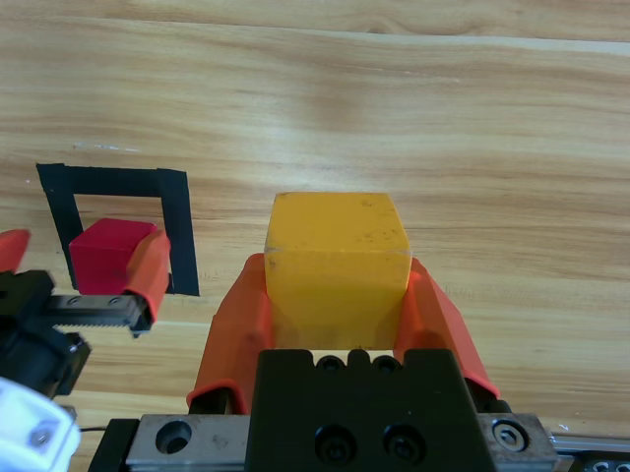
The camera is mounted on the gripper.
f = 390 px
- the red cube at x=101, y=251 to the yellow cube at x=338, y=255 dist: 19.1 cm
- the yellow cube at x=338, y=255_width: 4.3 cm
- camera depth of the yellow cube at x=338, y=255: 11.2 cm
